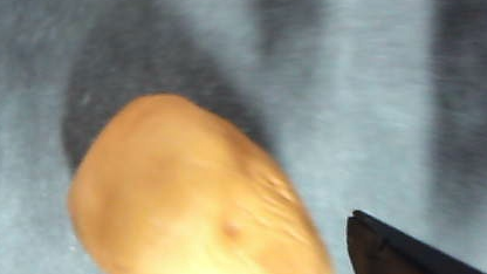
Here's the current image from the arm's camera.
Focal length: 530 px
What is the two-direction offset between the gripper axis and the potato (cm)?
Correction is 0.4 centimeters right and 0.7 centimeters up.
